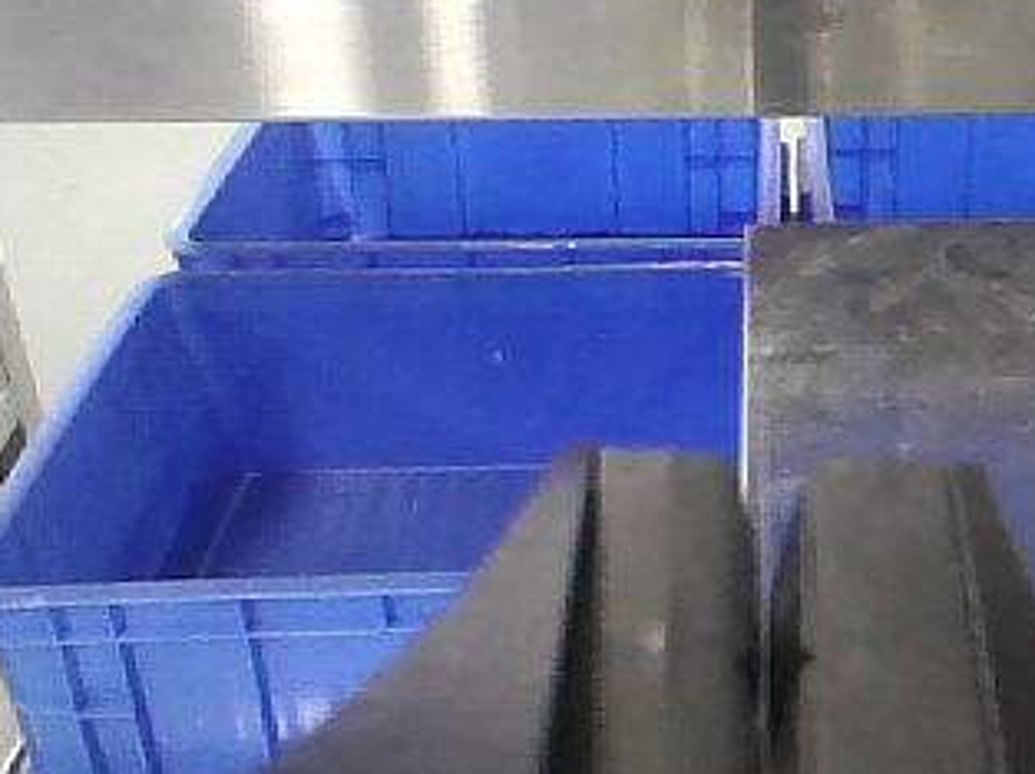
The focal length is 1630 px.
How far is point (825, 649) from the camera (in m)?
0.091
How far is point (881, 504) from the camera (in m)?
0.105
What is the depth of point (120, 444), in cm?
102.8
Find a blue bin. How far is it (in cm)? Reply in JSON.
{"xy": [282, 464], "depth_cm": 119.1}
